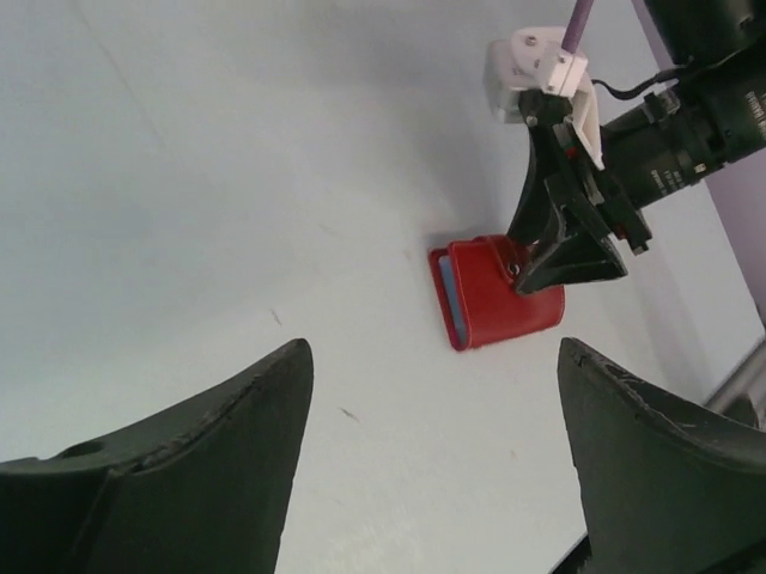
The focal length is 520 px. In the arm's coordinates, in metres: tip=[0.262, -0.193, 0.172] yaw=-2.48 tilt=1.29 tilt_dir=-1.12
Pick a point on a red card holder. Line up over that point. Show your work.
Red card holder: pixel (502, 316)
Where the gripper would land: (257, 405)
Offset right in the image ≈ 0.160 m
Offset up in the image ≈ 0.073 m
Image right, in the arm's axes = (cos(yaw), sin(yaw)) = (cos(-2.48), sin(-2.48)) = (-0.789, -0.614)
Image up, in the arm's axes = (-sin(yaw), cos(yaw)) = (0.614, -0.789)
Move = offset right * image right + offset up * image up = 0.160 * (-0.789, -0.614) + 0.073 * (0.614, -0.789) = (-0.081, -0.156) m
Goal = tip + move = (0.262, -0.193) + (-0.081, -0.156) = (0.181, -0.349) m
Length of the move = sqrt((-0.081)^2 + (-0.156)^2) = 0.176 m
Lined up already (within 0.02 m)? 0.176 >= 0.02, so no
